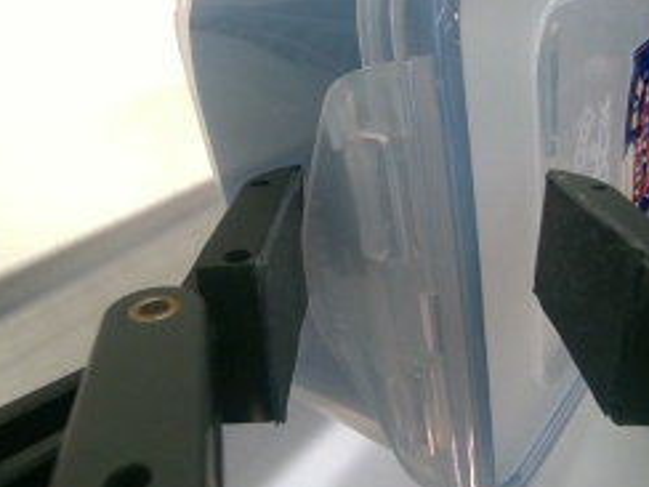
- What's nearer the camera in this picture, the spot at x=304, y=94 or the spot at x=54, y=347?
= spot at x=304, y=94
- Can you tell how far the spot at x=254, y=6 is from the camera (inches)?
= 4.7
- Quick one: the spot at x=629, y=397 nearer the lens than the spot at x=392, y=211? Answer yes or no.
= Yes
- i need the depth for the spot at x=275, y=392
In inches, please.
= 3.4
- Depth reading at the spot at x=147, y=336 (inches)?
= 2.8
